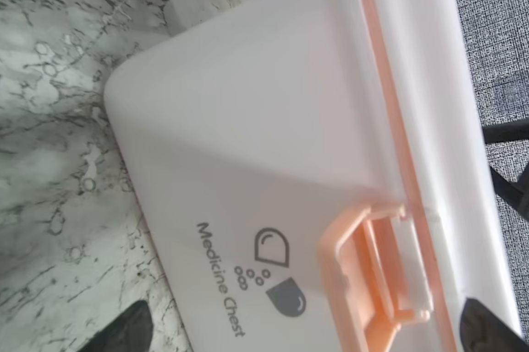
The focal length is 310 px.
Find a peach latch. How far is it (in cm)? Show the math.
Pixel: (377, 290)
Endpoints: (357, 205), (390, 345)
Apparent span = √((390 − 357)² + (345 − 205)²) = 144 px
Real span ≈ 4.7 cm
Depth = focal length × real span ÷ apparent span = 310 × 4.7 ÷ 144 = 10.1 cm
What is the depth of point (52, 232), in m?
0.11
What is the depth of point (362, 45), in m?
0.10
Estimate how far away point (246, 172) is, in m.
0.12
